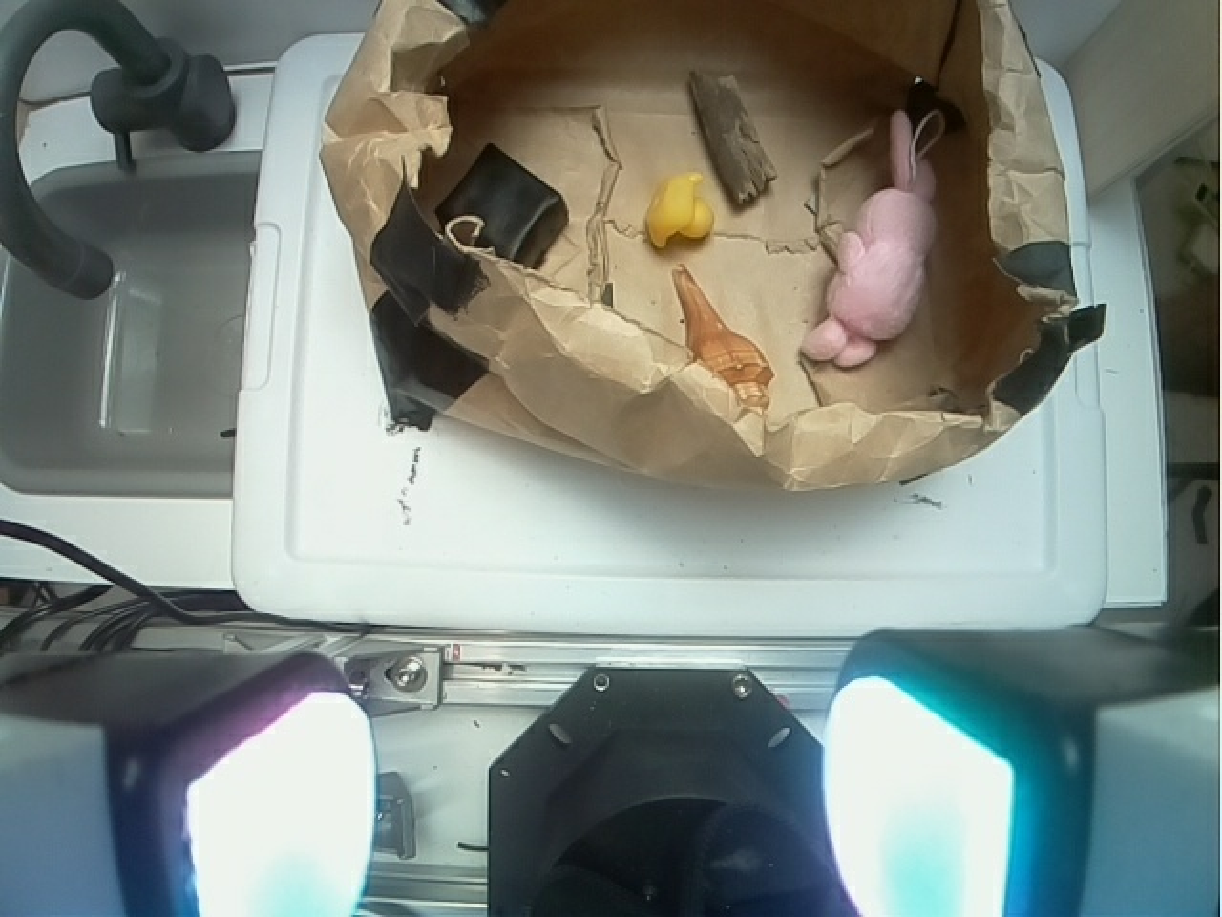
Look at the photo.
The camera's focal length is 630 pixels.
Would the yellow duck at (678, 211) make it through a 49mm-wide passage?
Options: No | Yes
Yes
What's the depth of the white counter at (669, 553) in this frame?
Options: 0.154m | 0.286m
0.286m
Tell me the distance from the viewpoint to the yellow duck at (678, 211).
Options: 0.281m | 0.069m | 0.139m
0.281m
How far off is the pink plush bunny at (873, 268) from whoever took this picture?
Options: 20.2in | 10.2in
10.2in
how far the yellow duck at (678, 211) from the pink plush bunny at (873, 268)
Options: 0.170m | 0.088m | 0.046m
0.088m
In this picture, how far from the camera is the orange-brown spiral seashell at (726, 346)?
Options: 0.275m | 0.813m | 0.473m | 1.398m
0.275m
